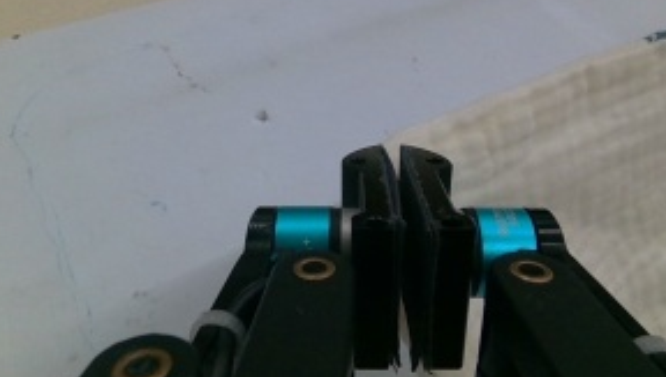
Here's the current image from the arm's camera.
Order the spot at pixel (52, 109) and the spot at pixel (100, 257) by distance to the camera: which is closest?
spot at pixel (100, 257)
Depth of the spot at pixel (95, 172) from the viewer? Answer in inches. Just the number.
7.7
please estimate depth for the spot at pixel (338, 193)
Answer in inches. Just the number.
8.0
Give the depth of the spot at pixel (468, 255) relative to the camera. Answer in inches. Just the number.
3.2
Depth reading at the spot at pixel (410, 292)? Answer in inches. Just the number.
3.6
